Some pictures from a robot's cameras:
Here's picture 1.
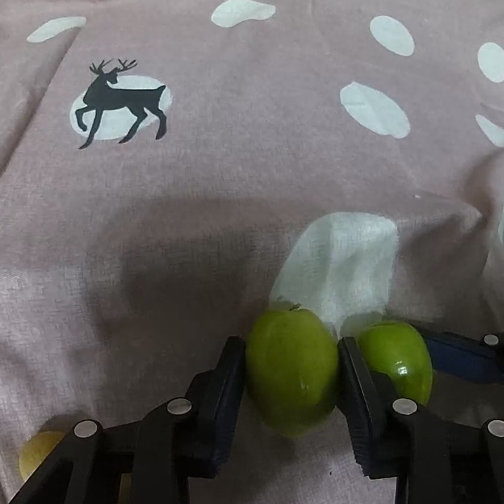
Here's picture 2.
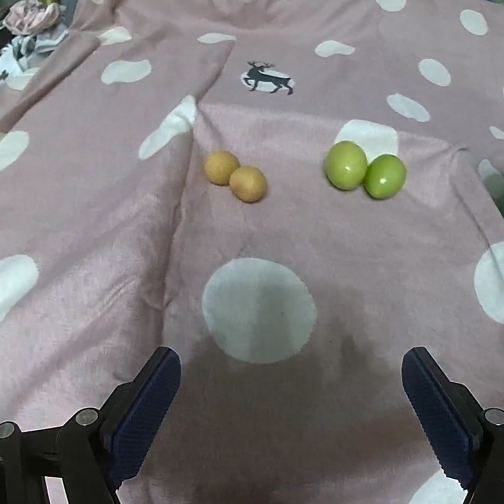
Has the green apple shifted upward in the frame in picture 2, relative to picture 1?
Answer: yes
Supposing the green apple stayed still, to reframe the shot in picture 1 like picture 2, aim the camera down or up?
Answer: down
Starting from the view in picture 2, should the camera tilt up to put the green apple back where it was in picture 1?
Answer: yes
